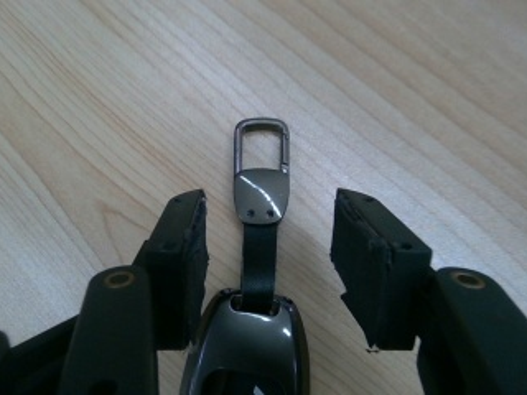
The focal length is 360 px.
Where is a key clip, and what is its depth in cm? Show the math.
Location: (261, 185)
Endpoints: (234, 171), (287, 171)
Size in pixels = 287 - 234 = 53 px
True size ~ 2.0 cm
Distance from the camera = focal length * true size / size in pixels = 360 * 2.0 / 53 = 13.6 cm
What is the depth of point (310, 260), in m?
0.13
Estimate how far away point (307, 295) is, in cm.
13.1
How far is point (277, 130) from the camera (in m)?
0.14
